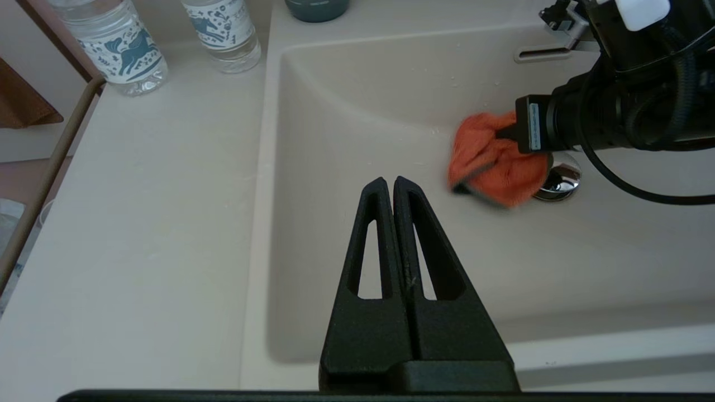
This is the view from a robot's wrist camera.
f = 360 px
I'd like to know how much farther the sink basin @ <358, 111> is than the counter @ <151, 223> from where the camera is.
~89mm.
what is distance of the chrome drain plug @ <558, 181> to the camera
~401mm.
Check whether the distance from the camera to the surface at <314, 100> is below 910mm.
Yes.
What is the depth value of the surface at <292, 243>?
~278mm.
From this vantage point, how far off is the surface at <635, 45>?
~221mm.
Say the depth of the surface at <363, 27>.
~397mm.
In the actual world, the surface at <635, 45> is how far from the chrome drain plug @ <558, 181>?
~200mm.
